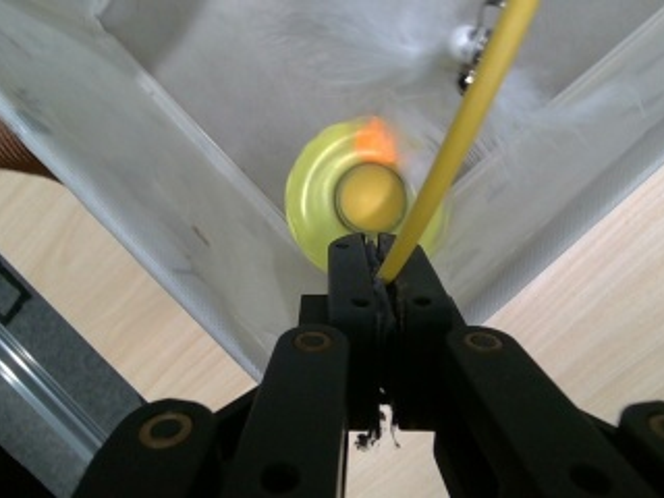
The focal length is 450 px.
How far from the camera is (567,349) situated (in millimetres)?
333

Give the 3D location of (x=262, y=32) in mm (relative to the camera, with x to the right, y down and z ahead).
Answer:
(-48, -150, 311)

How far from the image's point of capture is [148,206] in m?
0.171

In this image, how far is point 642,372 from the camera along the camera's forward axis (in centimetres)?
33.2

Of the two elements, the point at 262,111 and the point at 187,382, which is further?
the point at 187,382

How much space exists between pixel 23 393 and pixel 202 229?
115.3 cm

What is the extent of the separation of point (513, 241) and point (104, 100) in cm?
20.6

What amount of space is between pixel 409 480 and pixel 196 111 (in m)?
0.330

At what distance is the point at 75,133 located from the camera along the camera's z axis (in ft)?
0.546

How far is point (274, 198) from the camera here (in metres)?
0.329

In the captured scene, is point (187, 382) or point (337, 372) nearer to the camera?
point (337, 372)

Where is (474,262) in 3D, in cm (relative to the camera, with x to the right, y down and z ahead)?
(5.5, 0.5, 17.3)

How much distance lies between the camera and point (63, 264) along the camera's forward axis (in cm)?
35.6

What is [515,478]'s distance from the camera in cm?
5.1

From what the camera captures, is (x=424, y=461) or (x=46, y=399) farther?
(x=46, y=399)

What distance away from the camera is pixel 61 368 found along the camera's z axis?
3.455 feet

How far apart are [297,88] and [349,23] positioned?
0.055m

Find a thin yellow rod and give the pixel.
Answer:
(457, 135)

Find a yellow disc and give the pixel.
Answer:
[316, 208]
